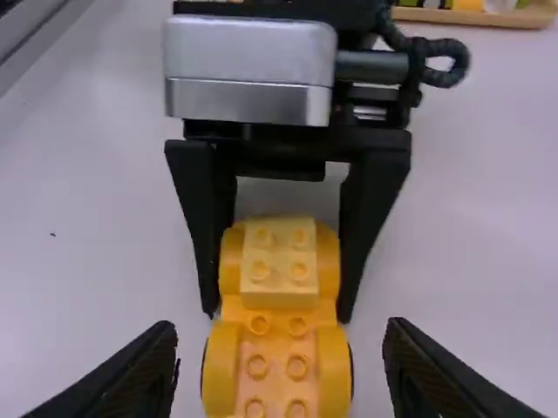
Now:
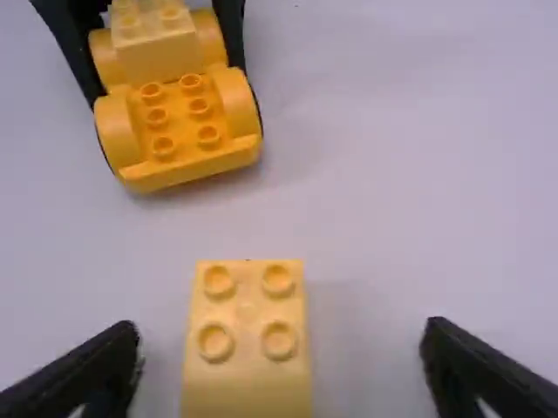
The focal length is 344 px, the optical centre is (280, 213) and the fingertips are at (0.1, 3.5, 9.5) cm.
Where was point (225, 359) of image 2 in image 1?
out of view
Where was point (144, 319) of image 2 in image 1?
out of view
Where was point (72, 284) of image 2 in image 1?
out of view
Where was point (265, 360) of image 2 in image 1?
out of view
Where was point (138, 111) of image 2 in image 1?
[242, 346]
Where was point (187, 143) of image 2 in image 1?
[276, 405]
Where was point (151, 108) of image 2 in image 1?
[254, 349]
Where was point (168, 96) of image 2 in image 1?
[274, 331]
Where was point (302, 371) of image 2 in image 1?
out of view
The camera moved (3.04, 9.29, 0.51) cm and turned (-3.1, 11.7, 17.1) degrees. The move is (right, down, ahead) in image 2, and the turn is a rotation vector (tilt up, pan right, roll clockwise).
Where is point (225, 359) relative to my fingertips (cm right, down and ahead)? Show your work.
Match in image 1: out of view, so can't triangulate
Depth by eye ≈ 7.8 cm
Right of the camera = (x − centre x) × depth / focal length = (225 − 280) × 7.8 / 344 = -1.2 cm
Down from the camera = (y − centre y) × depth / focal length = (359 − 213) × 7.8 / 344 = 3.3 cm
From the fingertips = (right, down, depth) − fingertips = (-1.2, 3.3, 7.8) − (0.1, 3.5, 9.5) = (-1.3, -0.2, -1.7) cm
Between the fingers? yes
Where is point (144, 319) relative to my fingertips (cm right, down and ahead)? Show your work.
Match in image 1: out of view, so can't triangulate
Depth by eye ≈ 11.3 cm
Right of the camera = (x − centre x) × depth / focal length = (144 − 280) × 11.3 / 344 = -4.5 cm
Down from the camera = (y − centre y) × depth / focal length = (319 − 213) × 11.3 / 344 = 3.5 cm
From the fingertips = (right, down, depth) − fingertips = (-4.5, 3.5, 11.3) − (0.1, 3.5, 9.5) = (-4.6, 0.0, 1.8) cm
Between the fingers? no
